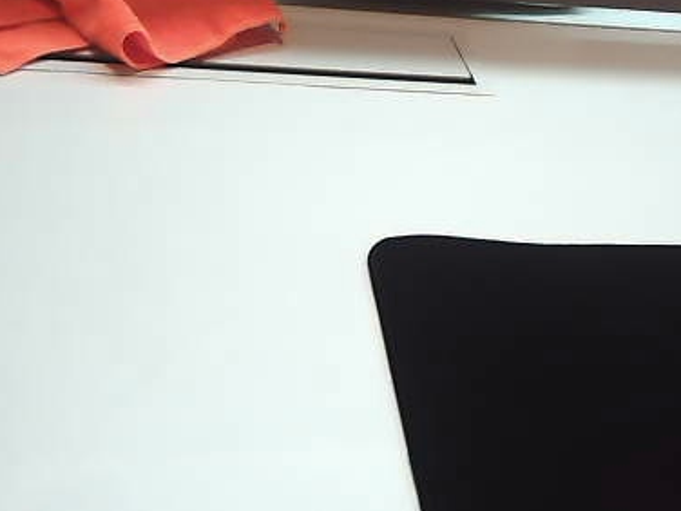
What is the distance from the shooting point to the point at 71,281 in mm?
407

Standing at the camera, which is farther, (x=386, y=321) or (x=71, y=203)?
(x=71, y=203)

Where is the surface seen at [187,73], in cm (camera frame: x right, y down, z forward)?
(-10.9, -13.1, 60.0)

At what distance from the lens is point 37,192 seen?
1.522 feet

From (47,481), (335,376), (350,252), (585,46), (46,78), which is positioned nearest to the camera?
(47,481)

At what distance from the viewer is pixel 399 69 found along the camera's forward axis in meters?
0.64

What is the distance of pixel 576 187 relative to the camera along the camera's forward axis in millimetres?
521

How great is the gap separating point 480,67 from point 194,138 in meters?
0.26

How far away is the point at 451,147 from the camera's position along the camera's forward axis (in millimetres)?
548

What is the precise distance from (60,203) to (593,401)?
0.29m

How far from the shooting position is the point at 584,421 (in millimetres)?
353

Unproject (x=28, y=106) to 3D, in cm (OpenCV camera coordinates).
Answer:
(-19.6, -9.5, 54.0)

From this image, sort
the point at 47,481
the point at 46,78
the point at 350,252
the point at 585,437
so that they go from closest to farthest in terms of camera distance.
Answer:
1. the point at 47,481
2. the point at 585,437
3. the point at 350,252
4. the point at 46,78

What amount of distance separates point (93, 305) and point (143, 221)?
0.07 meters

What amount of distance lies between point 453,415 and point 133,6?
0.44 m

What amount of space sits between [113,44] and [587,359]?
0.39 m

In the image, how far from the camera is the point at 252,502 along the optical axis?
314 millimetres

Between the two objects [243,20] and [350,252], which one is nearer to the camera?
[350,252]

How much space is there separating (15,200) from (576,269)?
304mm

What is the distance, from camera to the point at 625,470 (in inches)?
13.11

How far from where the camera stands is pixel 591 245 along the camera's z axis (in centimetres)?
46.4

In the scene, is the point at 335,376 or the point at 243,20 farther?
the point at 243,20

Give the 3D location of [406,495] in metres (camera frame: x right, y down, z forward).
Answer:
(0.026, 0.093, 0.321)
